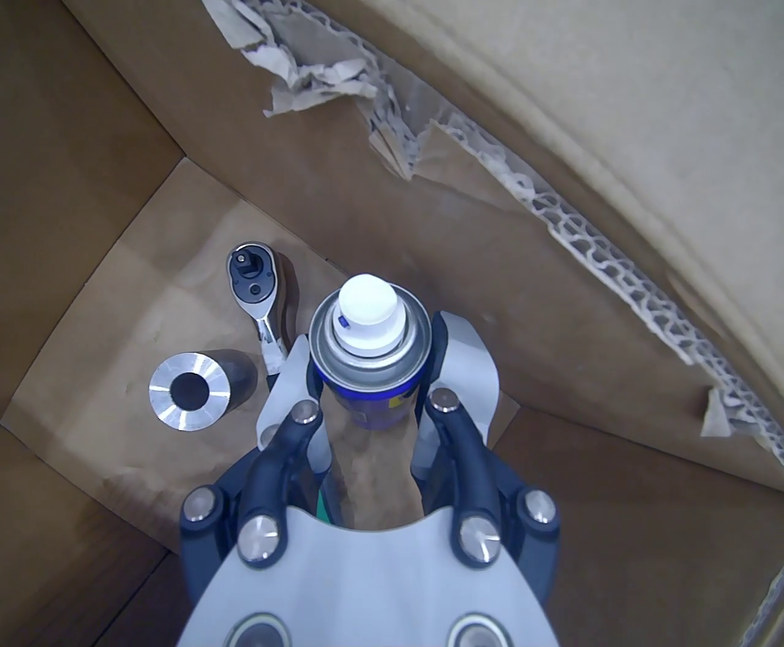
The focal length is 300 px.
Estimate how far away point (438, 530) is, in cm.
5.8
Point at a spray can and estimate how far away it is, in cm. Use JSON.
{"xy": [371, 333], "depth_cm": 8.8}
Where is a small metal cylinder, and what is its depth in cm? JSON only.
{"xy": [194, 389], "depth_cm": 14.3}
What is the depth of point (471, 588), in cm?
5.0
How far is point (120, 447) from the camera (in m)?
0.180
